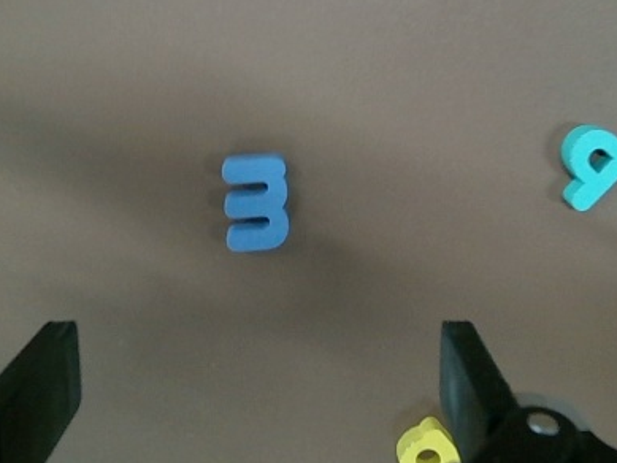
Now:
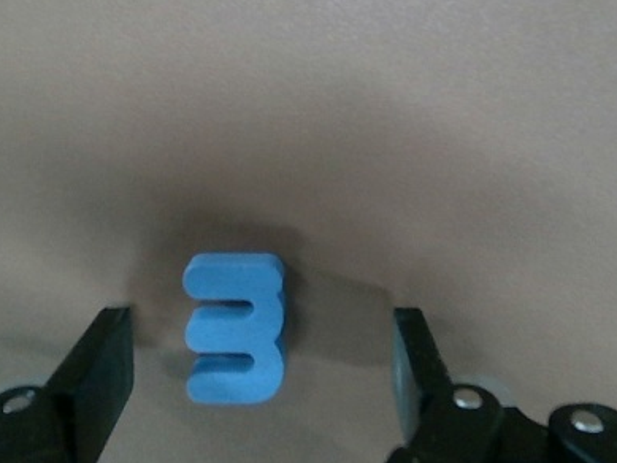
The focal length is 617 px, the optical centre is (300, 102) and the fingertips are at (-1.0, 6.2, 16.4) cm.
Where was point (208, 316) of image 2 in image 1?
[238, 195]
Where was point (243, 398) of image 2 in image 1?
[264, 245]
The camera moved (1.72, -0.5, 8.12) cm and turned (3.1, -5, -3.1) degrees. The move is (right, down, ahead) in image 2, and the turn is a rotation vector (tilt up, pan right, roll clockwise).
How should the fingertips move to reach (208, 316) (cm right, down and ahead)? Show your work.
In image 1: (238, 195)
Lens distortion: small
Without the rotation = (238, 195) rotated by (-3.1, 5, 3.1) degrees = (286, 227)
Parallax in y = 227 − 316 = -89 px
Pixels from centre = 227 − 102 = 125 px
Depth = (focal length × move down − pixels from centre × move ahead) ÷ parallax = (617 × (-0.5) − 125 × 8.12) ÷ (-89) = (-308.5 − 1015) ÷ (-89) = -1323.5 ÷ (-89) = 14.9 cm
Right of the camera = (x − centre x) × depth ÷ focal length = (208 − 300) × 14.9 ÷ 617 = -2.2 cm
Down from the camera = (y − centre y) × depth ÷ focal length = (316 − 102) × 14.9 ÷ 617 = 5.2 cm
From the fingertips = (right, down, depth) − fingertips = (-2.2, 5.2, 14.9) − (-1.0, 6.2, 16.4) = (-1.2, -1.0, -1.5) cm
Between the fingers? maybe
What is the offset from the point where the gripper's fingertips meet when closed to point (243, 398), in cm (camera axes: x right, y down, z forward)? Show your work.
In image 1: (264, 245)
Lens distortion: small
Without the rotation = (264, 245) rotated by (-3.1, 5, 3.1) degrees = (309, 280)
Parallax in y = 280 − 398 = -118 px
Pixels from centre = 280 − 102 = 178 px
Depth = (focal length × move down − pixels from centre × move ahead) ÷ parallax = (617 × (-0.5) − 178 × 8.12) ÷ (-118) = (-308.5 − 1445.36) ÷ (-118) = -1753.86 ÷ (-118) = 14.9 cm
Right of the camera = (x − centre x) × depth ÷ focal length = (243 − 300) × 14.9 ÷ 617 = -1.4 cm
Down from the camera = (y − centre y) × depth ÷ focal length = (398 − 102) × 14.9 ÷ 617 = 7.1 cm
From the fingertips = (right, down, depth) − fingertips = (-1.4, 7.1, 14.9) − (-1.0, 6.2, 16.4) = (-0.4, 0.9, -1.5) cm
Between the fingers? yes
